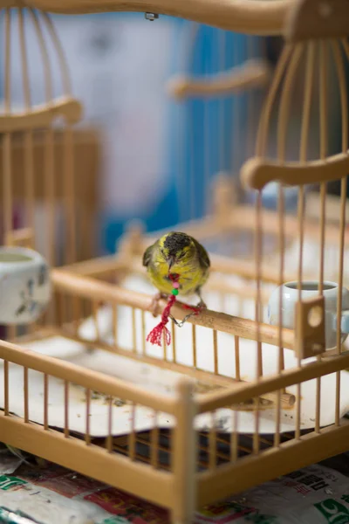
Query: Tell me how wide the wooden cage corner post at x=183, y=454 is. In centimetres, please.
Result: 1.4 centimetres
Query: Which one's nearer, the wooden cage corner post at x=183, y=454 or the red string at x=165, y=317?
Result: the wooden cage corner post
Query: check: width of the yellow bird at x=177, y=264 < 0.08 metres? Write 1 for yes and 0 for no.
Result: 1
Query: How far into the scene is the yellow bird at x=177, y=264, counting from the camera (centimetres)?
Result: 98.5 centimetres
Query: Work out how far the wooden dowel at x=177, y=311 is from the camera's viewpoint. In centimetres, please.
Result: 99.9 centimetres
